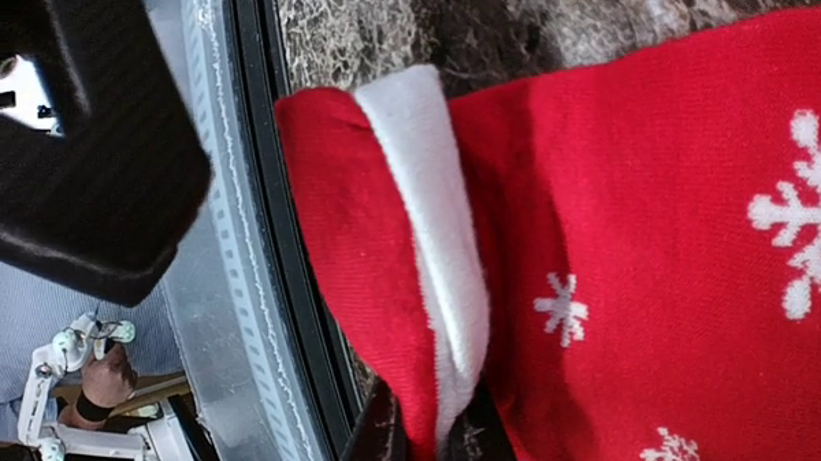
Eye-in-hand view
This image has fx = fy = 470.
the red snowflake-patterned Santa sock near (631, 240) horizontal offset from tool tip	right by 1.1 inches
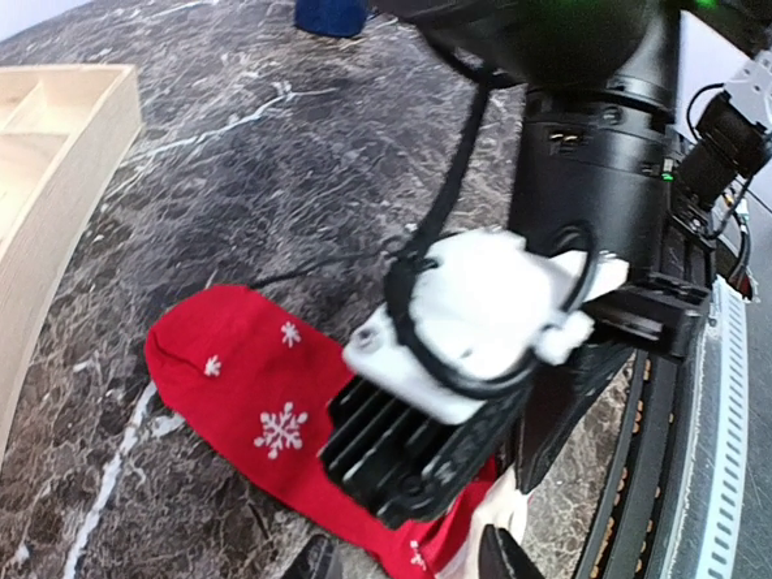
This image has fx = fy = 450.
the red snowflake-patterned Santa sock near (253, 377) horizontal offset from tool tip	left by 2.7 inches
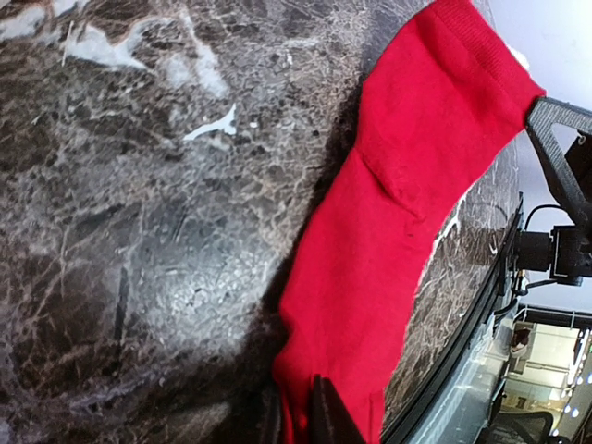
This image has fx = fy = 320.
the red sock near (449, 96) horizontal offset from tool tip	right by 2.9 inches
